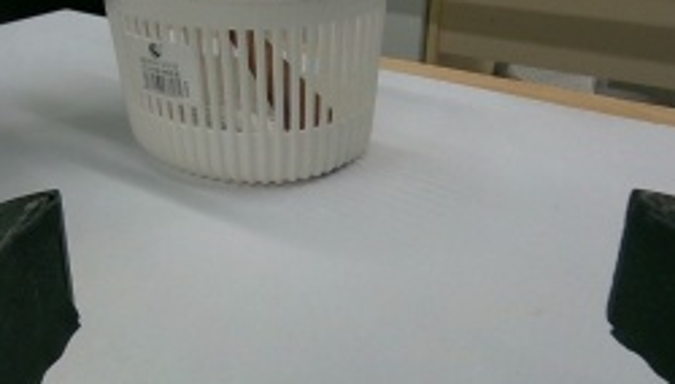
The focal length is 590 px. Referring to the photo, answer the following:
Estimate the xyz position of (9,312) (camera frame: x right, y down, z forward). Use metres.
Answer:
(-0.041, 0.015, 0.071)

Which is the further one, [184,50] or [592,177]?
[592,177]

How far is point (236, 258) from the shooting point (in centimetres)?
24.9

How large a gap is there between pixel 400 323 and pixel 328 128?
0.118 meters

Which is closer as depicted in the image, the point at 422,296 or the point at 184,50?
the point at 422,296

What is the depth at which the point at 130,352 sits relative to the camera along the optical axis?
199mm

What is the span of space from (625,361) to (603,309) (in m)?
0.026

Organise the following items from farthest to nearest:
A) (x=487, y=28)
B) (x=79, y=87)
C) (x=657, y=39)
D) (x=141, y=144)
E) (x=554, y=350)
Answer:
1. (x=487, y=28)
2. (x=657, y=39)
3. (x=79, y=87)
4. (x=141, y=144)
5. (x=554, y=350)

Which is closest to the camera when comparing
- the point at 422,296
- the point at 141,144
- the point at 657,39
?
the point at 422,296

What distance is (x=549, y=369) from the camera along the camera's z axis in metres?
0.202

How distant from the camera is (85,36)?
0.557 meters

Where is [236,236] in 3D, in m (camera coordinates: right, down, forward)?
(-0.046, 0.020, 0.264)

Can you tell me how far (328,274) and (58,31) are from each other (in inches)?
18.98

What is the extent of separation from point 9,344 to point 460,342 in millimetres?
166

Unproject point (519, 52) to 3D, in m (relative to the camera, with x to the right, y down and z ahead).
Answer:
(0.439, -0.339, 1.457)

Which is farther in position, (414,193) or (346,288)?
(414,193)

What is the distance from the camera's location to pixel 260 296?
0.750 ft

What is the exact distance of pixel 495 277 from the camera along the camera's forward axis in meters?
0.244

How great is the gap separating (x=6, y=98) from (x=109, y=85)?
0.073 m

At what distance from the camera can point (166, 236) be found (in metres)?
0.262

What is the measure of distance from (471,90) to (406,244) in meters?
0.215

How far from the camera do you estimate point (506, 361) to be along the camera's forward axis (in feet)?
0.669

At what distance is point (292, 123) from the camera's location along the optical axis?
0.289 metres
